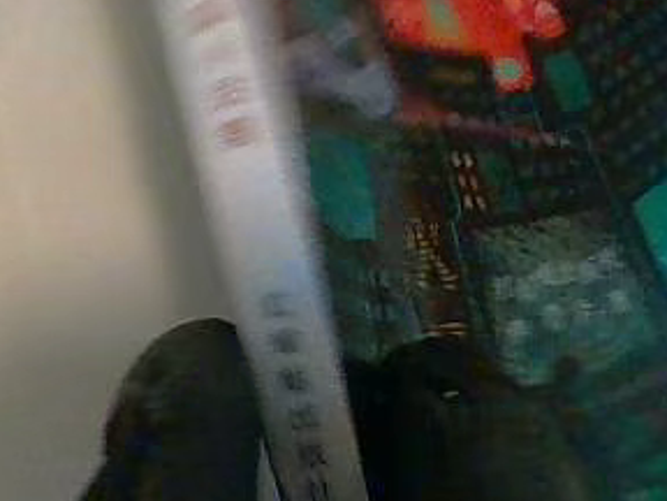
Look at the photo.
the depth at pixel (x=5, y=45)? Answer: 5.3 inches.
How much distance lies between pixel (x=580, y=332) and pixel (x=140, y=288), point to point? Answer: 2.4 inches.
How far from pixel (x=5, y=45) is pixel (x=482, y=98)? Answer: 2.7 inches.
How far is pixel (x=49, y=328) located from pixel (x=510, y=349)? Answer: 2.5 inches.
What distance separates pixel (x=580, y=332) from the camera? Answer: 5.3 inches.
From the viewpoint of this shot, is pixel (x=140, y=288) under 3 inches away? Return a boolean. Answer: False
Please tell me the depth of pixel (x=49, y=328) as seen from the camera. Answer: 5.0 inches.
